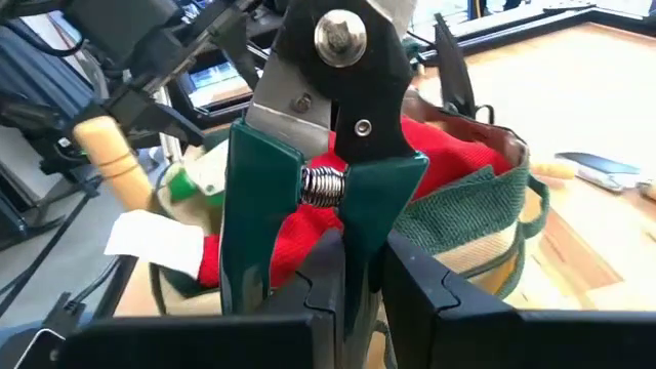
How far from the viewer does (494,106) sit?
439mm

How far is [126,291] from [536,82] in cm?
57.0

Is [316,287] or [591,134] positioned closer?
[316,287]

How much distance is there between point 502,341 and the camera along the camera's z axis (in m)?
0.04

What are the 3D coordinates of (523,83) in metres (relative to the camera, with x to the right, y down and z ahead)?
(0.268, -0.144, 0.467)

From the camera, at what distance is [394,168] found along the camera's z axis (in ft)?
0.29

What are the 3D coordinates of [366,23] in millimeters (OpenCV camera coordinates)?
(8, -39, 80)

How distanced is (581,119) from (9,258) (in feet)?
9.87

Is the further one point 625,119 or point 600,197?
point 625,119

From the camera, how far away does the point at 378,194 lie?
3.54 inches

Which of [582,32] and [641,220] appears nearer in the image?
[641,220]

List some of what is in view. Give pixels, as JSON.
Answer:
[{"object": "pruning shears", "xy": [328, 154]}]

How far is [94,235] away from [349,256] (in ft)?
8.30

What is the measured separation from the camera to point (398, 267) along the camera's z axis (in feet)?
0.26

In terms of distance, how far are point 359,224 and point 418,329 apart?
0.106 feet

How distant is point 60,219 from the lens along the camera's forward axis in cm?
238.2

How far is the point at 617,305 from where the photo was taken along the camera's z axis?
0.21 meters

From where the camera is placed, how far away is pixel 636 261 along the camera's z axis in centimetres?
23.0
